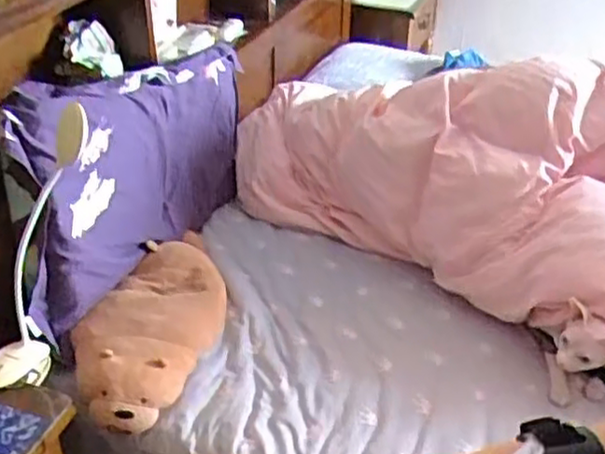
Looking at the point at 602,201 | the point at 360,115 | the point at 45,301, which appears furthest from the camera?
the point at 360,115

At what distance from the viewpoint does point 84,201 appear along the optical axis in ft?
3.69

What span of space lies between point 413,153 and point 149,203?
528 millimetres

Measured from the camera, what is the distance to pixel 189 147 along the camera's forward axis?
54.04 inches

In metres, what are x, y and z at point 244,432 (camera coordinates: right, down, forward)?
(-0.089, 0.315, 1.079)

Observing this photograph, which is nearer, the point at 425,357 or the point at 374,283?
the point at 425,357

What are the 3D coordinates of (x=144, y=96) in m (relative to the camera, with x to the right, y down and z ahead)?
(-0.273, -0.225, 1.213)

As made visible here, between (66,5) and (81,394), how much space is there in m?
0.65

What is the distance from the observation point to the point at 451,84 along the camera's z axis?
1.37 metres

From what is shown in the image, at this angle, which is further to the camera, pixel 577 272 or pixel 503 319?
pixel 503 319

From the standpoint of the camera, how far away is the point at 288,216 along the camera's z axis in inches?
58.94

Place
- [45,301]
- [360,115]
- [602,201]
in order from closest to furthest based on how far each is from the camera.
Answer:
1. [45,301]
2. [602,201]
3. [360,115]

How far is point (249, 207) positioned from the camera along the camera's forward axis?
151.7 centimetres

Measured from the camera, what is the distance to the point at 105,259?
118.6 centimetres

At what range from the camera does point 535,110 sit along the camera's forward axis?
131.2 centimetres

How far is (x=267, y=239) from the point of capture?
1489 millimetres

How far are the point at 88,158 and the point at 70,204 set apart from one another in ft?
0.27

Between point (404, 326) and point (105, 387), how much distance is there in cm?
54.5

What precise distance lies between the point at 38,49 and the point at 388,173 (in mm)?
700

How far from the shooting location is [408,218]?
1.43 m

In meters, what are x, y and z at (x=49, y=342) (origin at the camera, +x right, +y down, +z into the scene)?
(-0.409, 0.187, 1.135)

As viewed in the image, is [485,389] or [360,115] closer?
[485,389]

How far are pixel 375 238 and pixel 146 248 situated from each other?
1.503 ft
